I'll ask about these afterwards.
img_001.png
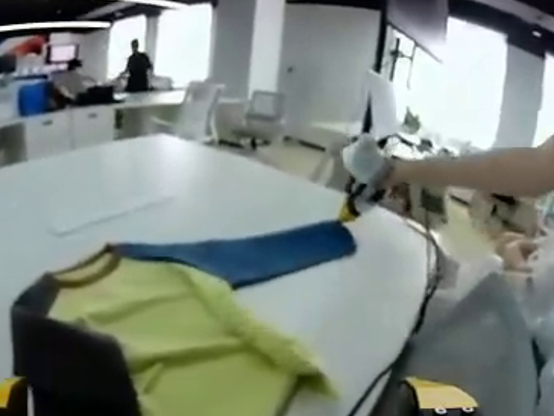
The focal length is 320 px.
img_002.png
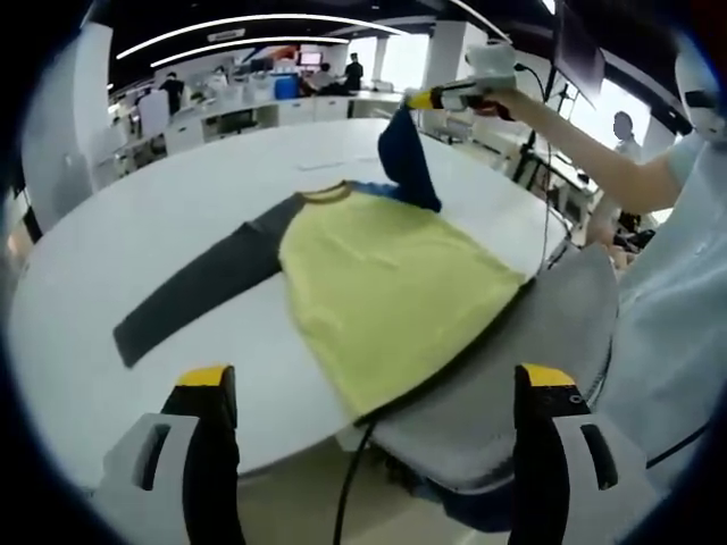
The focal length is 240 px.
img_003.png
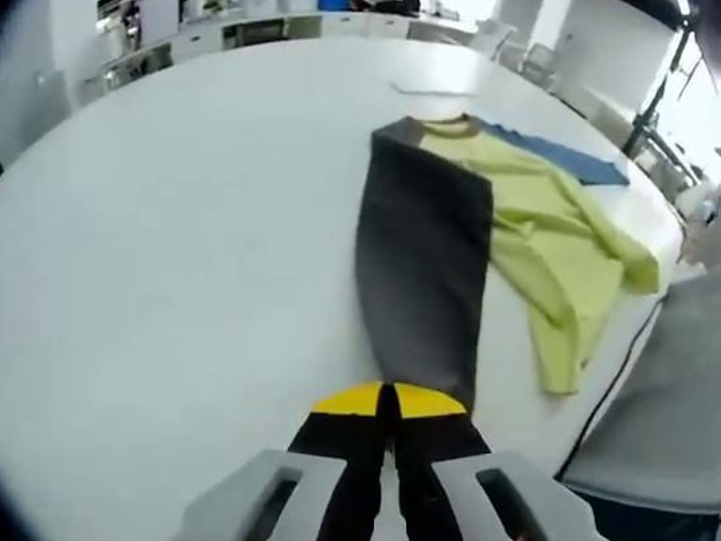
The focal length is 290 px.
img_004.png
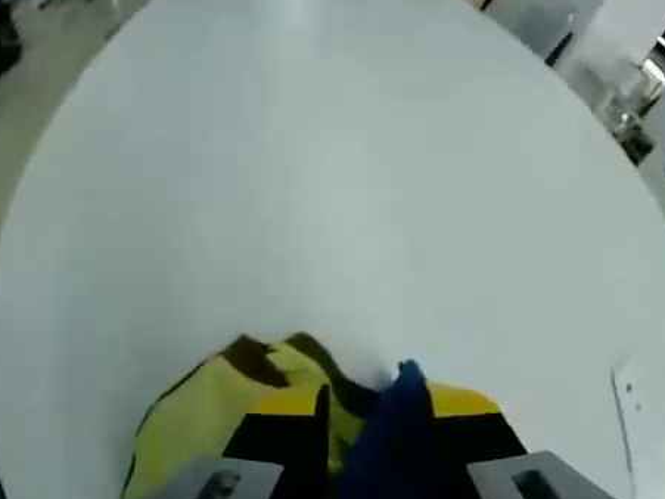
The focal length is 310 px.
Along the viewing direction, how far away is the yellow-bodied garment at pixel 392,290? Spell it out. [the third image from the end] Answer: thirty-five centimetres
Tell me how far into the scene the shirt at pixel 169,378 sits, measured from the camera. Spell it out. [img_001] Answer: twenty-nine centimetres
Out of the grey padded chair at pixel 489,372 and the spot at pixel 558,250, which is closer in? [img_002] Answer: the grey padded chair at pixel 489,372
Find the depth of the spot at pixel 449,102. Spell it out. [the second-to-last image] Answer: forty-seven centimetres
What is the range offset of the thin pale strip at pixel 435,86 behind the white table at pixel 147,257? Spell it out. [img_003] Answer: thirty centimetres
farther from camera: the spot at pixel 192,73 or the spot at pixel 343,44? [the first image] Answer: the spot at pixel 192,73
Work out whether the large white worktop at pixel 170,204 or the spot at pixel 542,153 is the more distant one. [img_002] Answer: the spot at pixel 542,153
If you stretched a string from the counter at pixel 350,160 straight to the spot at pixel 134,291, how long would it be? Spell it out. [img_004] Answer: twenty centimetres
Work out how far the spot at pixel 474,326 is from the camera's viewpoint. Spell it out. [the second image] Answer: thirty-one centimetres
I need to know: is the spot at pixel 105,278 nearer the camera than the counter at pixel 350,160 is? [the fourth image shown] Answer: yep
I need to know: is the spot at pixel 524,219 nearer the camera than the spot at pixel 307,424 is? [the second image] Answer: nope
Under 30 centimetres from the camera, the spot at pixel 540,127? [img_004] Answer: nope
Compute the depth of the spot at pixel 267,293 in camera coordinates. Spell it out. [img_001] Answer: forty-seven centimetres
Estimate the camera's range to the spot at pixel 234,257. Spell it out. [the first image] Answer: fifty-four centimetres
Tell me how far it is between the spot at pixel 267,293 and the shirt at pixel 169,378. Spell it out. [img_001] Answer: twenty-one centimetres
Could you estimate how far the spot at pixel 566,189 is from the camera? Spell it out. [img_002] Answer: one hundred sixty-three centimetres
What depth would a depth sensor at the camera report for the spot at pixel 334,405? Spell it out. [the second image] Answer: twenty-two centimetres
